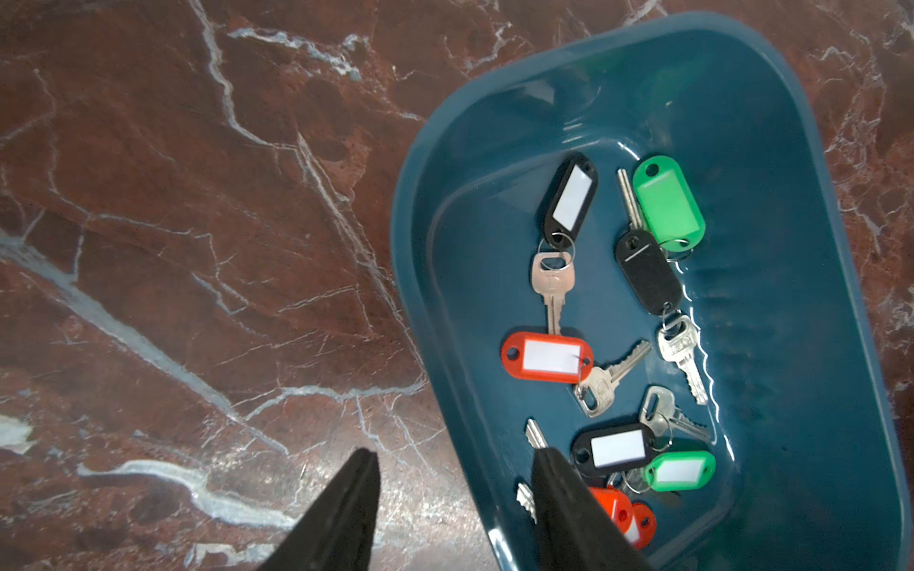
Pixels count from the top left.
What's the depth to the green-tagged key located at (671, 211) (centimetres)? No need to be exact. about 17 centimetres
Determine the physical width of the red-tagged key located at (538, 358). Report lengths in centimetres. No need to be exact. about 2 centimetres
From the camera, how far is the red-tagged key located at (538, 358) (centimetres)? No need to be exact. about 16 centimetres
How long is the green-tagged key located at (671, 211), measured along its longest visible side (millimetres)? about 50 millimetres
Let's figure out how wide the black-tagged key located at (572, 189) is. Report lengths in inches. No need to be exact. about 1 inch
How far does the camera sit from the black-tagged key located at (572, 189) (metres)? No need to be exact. about 0.17 metres
